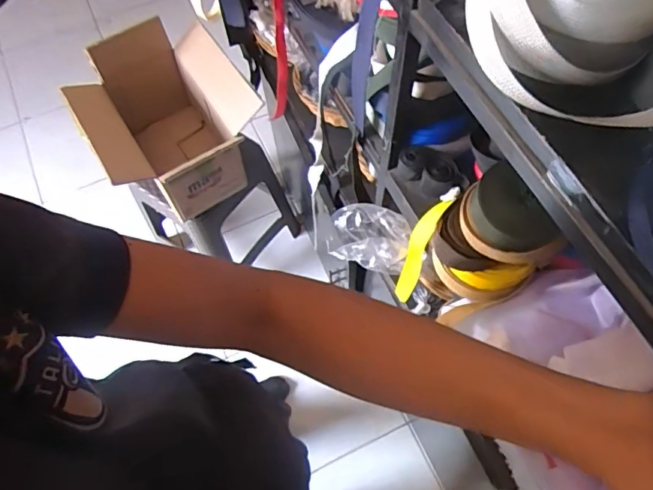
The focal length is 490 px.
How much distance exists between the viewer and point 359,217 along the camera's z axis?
688 mm

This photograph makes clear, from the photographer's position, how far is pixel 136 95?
110.1 centimetres

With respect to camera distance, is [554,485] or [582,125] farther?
[554,485]

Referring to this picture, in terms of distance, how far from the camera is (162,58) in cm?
108.4

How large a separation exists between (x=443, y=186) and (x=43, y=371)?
1.545ft

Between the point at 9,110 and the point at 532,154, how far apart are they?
204.3 cm

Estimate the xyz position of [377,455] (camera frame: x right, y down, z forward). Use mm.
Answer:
(141, 579, 1330)

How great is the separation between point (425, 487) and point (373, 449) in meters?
0.163

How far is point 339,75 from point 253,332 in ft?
1.442

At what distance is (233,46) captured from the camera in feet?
3.319

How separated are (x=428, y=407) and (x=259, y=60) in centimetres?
97.5

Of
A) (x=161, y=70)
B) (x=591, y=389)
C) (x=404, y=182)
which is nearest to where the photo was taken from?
(x=591, y=389)

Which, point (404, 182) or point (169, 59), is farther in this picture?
point (169, 59)

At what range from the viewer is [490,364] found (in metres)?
0.270

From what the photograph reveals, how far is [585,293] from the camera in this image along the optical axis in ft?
1.779

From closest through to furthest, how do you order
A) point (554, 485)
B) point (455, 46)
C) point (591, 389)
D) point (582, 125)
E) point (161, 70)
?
point (591, 389), point (582, 125), point (455, 46), point (554, 485), point (161, 70)

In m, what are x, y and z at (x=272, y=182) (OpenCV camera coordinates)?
(-0.142, -0.165, 1.288)

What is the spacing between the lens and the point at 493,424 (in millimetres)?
271

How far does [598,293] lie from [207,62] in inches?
35.22

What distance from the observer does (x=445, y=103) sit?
0.547 meters

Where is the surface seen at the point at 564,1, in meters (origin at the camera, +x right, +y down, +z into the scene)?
(0.147, -0.151, 0.301)

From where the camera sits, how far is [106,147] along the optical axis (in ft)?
3.505

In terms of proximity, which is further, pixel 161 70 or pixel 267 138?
pixel 267 138
